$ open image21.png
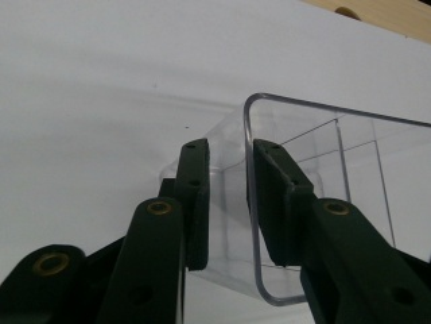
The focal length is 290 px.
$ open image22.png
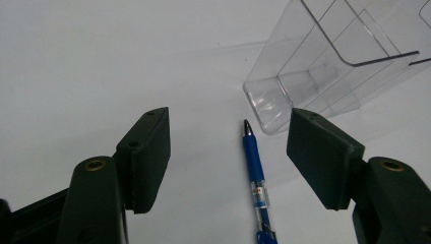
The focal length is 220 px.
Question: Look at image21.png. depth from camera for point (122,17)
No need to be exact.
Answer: 0.19 m

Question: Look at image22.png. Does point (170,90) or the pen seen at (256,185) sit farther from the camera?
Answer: point (170,90)

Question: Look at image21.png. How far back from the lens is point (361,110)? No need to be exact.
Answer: 0.26 m

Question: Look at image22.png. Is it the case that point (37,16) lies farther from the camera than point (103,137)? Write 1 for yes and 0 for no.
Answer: 1

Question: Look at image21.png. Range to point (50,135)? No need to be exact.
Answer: 0.16 m

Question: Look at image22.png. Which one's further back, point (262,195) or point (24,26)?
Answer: point (24,26)

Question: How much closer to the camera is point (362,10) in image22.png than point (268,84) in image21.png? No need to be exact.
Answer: 0.05 m

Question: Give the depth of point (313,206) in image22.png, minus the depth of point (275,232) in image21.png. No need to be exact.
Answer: 0.10 m

